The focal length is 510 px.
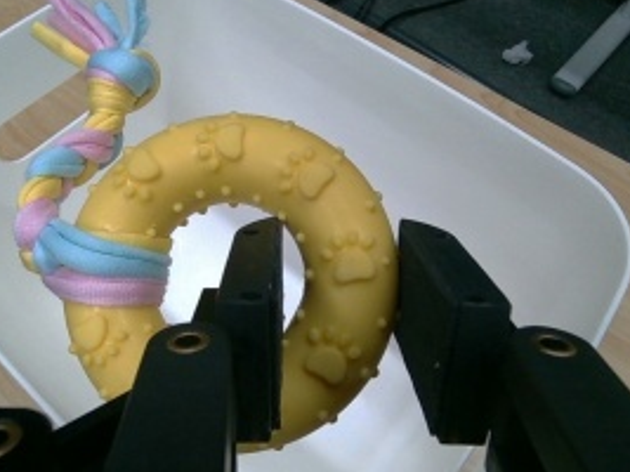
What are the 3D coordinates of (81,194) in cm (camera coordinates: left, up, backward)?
(14.0, 2.5, -30.3)

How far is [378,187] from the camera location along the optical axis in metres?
0.28

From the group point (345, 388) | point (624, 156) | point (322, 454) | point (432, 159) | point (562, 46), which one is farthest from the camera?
point (562, 46)

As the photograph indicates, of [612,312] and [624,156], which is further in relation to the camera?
[624,156]

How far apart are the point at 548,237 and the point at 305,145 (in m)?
0.16

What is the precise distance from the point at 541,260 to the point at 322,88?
131 millimetres

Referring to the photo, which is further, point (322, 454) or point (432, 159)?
point (322, 454)

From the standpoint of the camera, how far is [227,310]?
0.07 metres

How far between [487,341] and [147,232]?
0.212ft

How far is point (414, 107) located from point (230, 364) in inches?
7.25

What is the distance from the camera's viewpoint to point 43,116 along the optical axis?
1.262 ft

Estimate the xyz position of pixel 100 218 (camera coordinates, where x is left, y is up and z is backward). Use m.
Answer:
(0.041, 0.003, -0.097)

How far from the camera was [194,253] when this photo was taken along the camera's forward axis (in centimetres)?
32.9

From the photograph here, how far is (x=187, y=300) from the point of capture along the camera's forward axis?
31.3cm

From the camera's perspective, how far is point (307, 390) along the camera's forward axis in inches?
3.72

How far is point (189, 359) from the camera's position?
66 mm

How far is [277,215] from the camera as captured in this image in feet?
0.34

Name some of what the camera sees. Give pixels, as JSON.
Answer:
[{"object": "yellow rubber ring toy", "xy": [336, 215]}]
